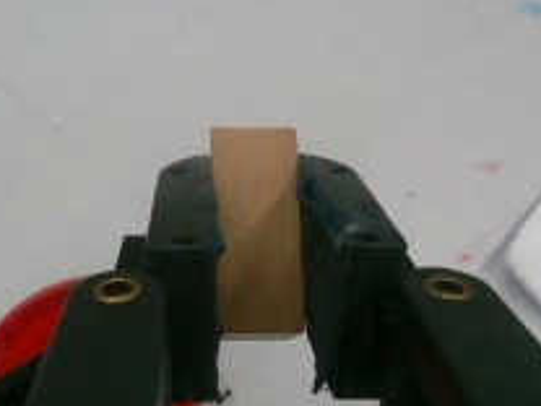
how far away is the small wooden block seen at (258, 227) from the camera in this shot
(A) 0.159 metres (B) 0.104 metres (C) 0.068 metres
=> (B)
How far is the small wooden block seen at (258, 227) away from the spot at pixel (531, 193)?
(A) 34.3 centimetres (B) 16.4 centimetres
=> (B)
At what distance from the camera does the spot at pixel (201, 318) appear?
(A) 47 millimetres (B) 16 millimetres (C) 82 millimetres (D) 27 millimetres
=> (C)
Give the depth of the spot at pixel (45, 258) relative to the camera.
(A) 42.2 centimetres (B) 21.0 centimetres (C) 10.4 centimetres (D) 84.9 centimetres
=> (B)
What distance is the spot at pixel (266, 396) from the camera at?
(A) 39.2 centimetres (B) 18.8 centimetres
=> (B)
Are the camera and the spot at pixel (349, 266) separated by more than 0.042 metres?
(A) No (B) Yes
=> (B)
